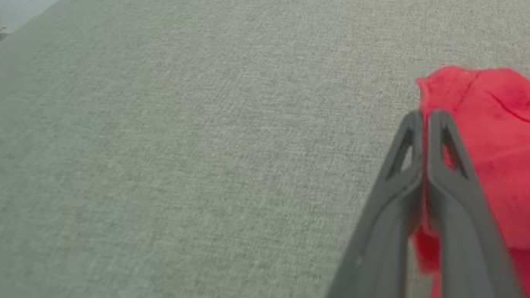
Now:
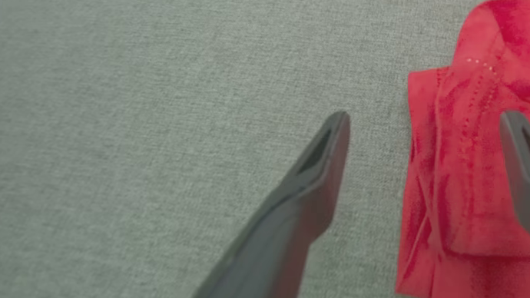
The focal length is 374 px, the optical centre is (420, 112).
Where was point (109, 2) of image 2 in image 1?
[27, 167]
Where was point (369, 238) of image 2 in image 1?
out of view
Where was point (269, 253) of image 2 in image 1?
on the gripper
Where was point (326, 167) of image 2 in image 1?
on the gripper
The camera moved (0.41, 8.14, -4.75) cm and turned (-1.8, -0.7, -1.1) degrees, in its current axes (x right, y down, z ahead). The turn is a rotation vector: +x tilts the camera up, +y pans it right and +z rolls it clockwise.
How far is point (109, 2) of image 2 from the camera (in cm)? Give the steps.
In image 1: (27, 167)
Lens distortion: too large to triangulate
Depth ≈ 21.3 cm
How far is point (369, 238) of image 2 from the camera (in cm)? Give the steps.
In image 1: out of view, so can't triangulate
Depth ≈ 13.4 cm
